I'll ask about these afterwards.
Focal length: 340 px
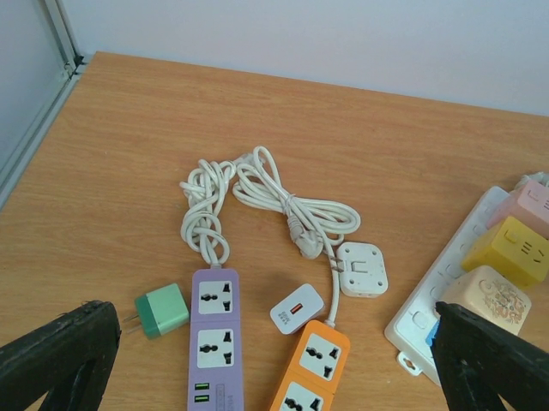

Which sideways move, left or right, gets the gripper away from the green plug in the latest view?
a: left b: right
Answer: b
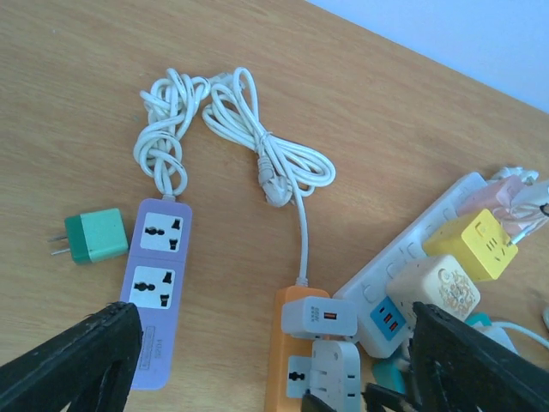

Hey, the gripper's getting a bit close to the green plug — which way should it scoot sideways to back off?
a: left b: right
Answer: b
